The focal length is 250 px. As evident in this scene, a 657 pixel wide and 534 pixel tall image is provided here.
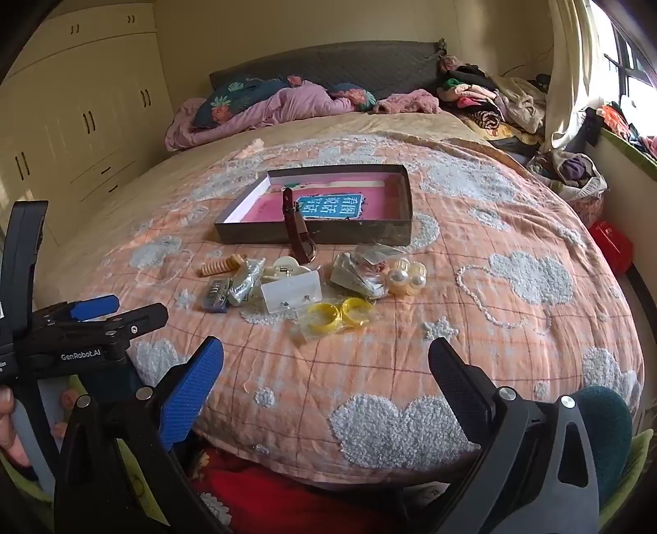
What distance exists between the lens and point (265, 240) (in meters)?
0.368

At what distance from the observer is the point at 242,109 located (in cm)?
133.2

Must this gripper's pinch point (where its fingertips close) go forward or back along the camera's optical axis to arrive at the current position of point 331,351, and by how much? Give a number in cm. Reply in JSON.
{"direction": "forward", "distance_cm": 10.9}

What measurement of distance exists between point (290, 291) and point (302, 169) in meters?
0.342

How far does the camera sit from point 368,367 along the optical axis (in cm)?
22.0

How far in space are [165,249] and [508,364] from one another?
0.550 meters

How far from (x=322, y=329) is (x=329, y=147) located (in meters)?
0.665

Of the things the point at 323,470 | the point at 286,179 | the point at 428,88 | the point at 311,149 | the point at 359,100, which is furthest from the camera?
the point at 428,88

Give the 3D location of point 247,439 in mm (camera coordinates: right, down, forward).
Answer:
(-82, 177, 212)

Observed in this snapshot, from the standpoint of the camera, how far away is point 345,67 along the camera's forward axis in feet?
5.110

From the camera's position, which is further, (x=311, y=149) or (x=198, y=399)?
(x=311, y=149)

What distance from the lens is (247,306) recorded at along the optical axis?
0.292 m

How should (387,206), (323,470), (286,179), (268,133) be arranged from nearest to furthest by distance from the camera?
(323,470) → (387,206) → (286,179) → (268,133)

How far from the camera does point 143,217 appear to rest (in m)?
0.581

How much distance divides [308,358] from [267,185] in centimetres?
42.2

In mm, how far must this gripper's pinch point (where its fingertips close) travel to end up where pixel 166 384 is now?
83

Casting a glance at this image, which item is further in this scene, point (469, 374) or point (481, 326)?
point (481, 326)

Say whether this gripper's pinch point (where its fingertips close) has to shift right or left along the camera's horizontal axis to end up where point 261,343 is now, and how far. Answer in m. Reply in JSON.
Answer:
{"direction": "left", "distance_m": 0.069}

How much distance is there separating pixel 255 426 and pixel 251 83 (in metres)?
1.885

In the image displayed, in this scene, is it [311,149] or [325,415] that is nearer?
[325,415]

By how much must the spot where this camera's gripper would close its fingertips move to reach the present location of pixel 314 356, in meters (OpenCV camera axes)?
(-0.013, 0.047, 0.107)

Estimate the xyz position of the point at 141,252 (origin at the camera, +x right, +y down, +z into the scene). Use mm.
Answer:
(-387, -37, 424)

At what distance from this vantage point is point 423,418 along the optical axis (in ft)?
0.596

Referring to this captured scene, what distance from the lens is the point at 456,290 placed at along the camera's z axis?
258 millimetres

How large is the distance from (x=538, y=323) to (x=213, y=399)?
1.223 ft

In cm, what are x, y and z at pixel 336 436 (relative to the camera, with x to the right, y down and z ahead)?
(0.9, 15.1, 19.3)

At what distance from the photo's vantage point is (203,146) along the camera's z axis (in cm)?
133.7
